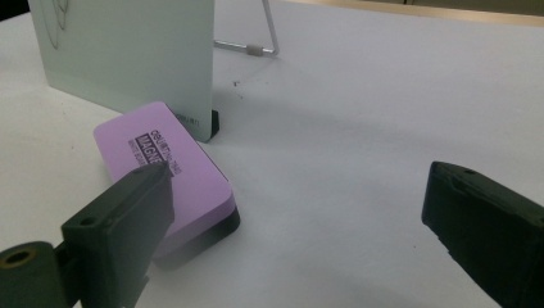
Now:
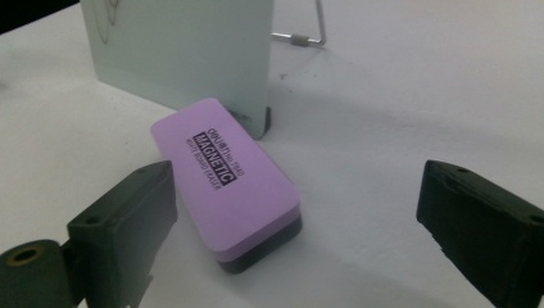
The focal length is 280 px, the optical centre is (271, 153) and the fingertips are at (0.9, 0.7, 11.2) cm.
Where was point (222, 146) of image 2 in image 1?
[163, 146]
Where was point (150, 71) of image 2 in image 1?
[100, 76]
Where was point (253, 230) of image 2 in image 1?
[183, 224]
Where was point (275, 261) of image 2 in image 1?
[211, 256]
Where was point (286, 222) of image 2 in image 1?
[220, 217]
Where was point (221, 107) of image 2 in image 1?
[167, 109]
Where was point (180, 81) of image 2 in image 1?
[129, 86]
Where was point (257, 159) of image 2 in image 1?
[195, 158]
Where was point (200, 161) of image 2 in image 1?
[140, 160]
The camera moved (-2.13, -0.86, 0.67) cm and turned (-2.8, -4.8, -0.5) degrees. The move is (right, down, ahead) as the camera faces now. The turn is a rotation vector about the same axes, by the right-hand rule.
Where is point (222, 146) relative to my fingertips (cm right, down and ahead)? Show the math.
Match in image 1: (163, 146)
Lens distortion: small
Corrected for the turn = (163, 146) rotated by (2.8, 4.8, 0.5) degrees = (189, 132)
Parallax in x = 189 − 222 = -33 px
Pixels from centre = 189 − 271 = -82 px
Depth = (focal length × move right − pixels from centre × move ahead) ÷ parallax = (280 × (-2.13) − (-82) × 0.67) ÷ (-33) = (-596.4 − (-54.94)) ÷ (-33) = -541.46 ÷ (-33) = 16.4 cm
Right of the camera = (x − centre x) × depth ÷ focal length = (222 − 271) × 16.4 ÷ 280 = -2.9 cm
Down from the camera = (y − centre y) × depth ÷ focal length = (146 − 153) × 16.4 ÷ 280 = -0.4 cm
From the fingertips = (right, down, depth) − fingertips = (-2.9, -0.4, 16.4) − (0.9, 0.7, 11.2) = (-3.8, -1.1, 5.2) cm
Is that point where the fingertips would close? no
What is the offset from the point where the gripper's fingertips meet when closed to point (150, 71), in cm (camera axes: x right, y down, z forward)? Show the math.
Match in image 1: (100, 76)
Lens distortion: small
Corrected for the turn = (100, 76) rotated by (2.8, 4.8, 0.5) degrees = (129, 64)
Parallax in x = 129 − 150 = -21 px
Pixels from centre = 129 − 271 = -142 px
Depth = (focal length × move right − pixels from centre × move ahead) ÷ parallax = (280 × (-2.13) − (-142) × 0.67) ÷ (-21) = (-596.4 − (-95.14)) ÷ (-21) = -501.26 ÷ (-21) = 23.9 cm
Right of the camera = (x − centre x) × depth ÷ focal length = (150 − 271) × 23.9 ÷ 280 = -10.3 cm
Down from the camera = (y − centre y) × depth ÷ focal length = (71 − 153) × 23.9 ÷ 280 = -7.0 cm
From the fingertips = (right, down, depth) − fingertips = (-10.3, -7.0, 23.9) − (0.9, 0.7, 11.2) = (-11.2, -7.7, 12.7) cm
Is that point where the fingertips would close? no
